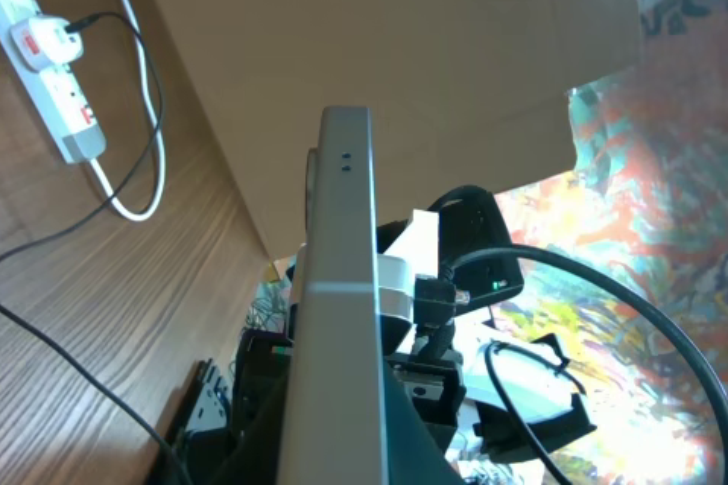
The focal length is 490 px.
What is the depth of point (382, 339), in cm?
18.1
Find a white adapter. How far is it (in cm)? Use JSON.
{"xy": [29, 31], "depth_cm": 47.5}
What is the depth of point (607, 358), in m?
2.933
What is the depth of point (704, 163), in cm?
242.9
